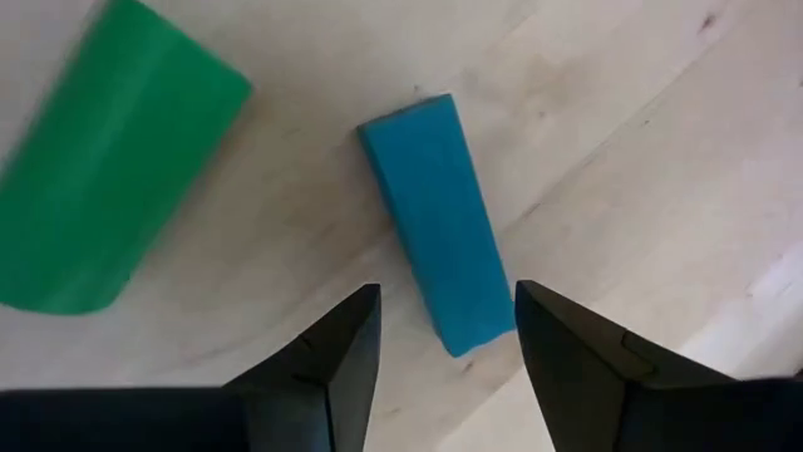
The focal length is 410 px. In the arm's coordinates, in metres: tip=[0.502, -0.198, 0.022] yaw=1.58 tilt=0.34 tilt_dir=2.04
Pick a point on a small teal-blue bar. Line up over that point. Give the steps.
Small teal-blue bar: at (438, 217)
Where the gripper would land: (436, 288)
Gap right in the picture: about 0.000 m
Gap up in the picture: about 0.020 m
Picture right, in the arm's axes = (cos(yaw), sin(yaw)) = (cos(1.58), sin(1.58)) = (-0.009, 1.000)
Picture up, in the arm's axes = (-sin(yaw), cos(yaw)) = (-1.000, -0.009)
Move = gap right * picture right + gap up * picture up = 0.000 * (-0.009, 1.000) + 0.020 * (-1.000, -0.009) = (-0.020, 0.000) m
New position = tip + move = (0.502, -0.198) + (-0.020, 0.000) = (0.482, -0.198) m
Distance to move = sqrt((-0.020)^2 + 0.000^2) = 0.02000 m
Lined up to begin with (within 0.02 m)? 0.02000 >= 0.02, so no
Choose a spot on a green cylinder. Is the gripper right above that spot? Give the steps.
Green cylinder: at (107, 177)
Where the gripper would land: (436, 288)
Gap right in the picture: about -0.073 m
Gap up in the picture: about 0.034 m
Picture right, in the arm's axes = (cos(yaw), sin(yaw)) = (cos(1.58), sin(1.58)) = (-0.009, 1.000)
Picture up, in the arm's axes = (-sin(yaw), cos(yaw)) = (-1.000, -0.009)
Move = gap right * picture right + gap up * picture up = -0.073 * (-0.009, 1.000) + 0.034 * (-1.000, -0.009) = (-0.033, -0.073) m
New position = tip + move = (0.502, -0.198) + (-0.033, -0.073) = (0.469, -0.271) m
Distance to move = sqrt((-0.033)^2 + (-0.073)^2) = 0.080 m
Lined up (within 0.02 m)? 0.080 >= 0.02, so no
